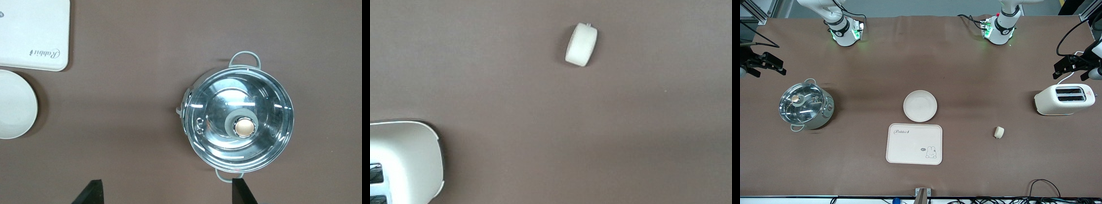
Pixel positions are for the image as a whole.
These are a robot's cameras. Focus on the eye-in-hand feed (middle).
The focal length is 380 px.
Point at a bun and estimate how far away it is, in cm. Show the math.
Position in the image: (582, 46)
Endpoints: (574, 65), (588, 23)
Apparent span = √((588 - 574)² + (65 - 23)²) = 44 px
True span ≈ 6.8 cm
Depth = focal length × true span / apparent span = 380 × 6.8 / 44 = 58.7 cm
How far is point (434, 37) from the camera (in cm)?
61.5
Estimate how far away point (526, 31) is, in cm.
61.3
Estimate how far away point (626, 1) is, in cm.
60.6
